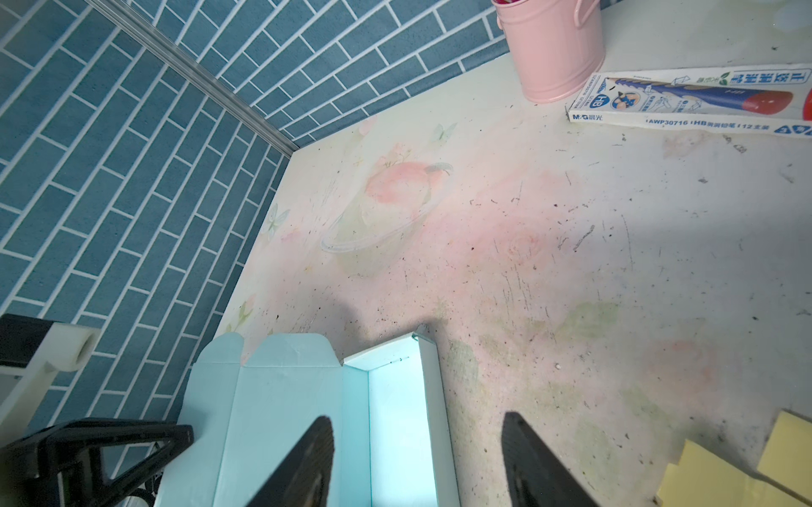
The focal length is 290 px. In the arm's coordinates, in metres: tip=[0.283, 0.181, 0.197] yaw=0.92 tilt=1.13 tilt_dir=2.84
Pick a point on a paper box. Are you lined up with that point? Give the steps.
Paper box: at (252, 405)
Where the gripper would land if lowered straight down: (548, 442)
Gap right in the picture ≈ -0.230 m
Gap up in the picture ≈ 0.030 m
Picture right, in the arm's axes = (cos(yaw), sin(yaw)) = (cos(0.92), sin(0.92)) = (0.606, 0.796)
Picture up, in the arm's axes = (-sin(yaw), cos(yaw)) = (-0.796, 0.606)
Move = gap right × picture right + gap up × picture up = -0.230 × (0.606, 0.796) + 0.030 × (-0.796, 0.606) = (-0.163, -0.165) m
Goal = tip + move = (0.283, 0.181) + (-0.163, -0.165) = (0.120, 0.016) m
Length of the move = √((-0.163)² + (-0.165)²) = 0.232 m
Lined up (within 0.02 m)? 0.232 ≥ 0.02, so no
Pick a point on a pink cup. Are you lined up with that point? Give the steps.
Pink cup: at (554, 36)
Where the gripper would land if lowered straight down: (548, 442)
Gap right in the picture ≈ 0.105 m
Gap up in the picture ≈ 0.326 m
Picture right, in the arm's axes = (cos(yaw), sin(yaw)) = (cos(0.92), sin(0.92)) = (0.606, 0.796)
Picture up, in the arm's axes = (-sin(yaw), cos(yaw)) = (-0.796, 0.606)
Move = gap right × picture right + gap up × picture up = 0.105 × (0.606, 0.796) + 0.326 × (-0.796, 0.606) = (-0.196, 0.281) m
Goal = tip + move = (0.283, 0.181) + (-0.196, 0.281) = (0.087, 0.462) m
Length of the move = √((-0.196)² + 0.281²) = 0.343 m
Lined up (within 0.02 m)? 0.343 ≥ 0.02, so no
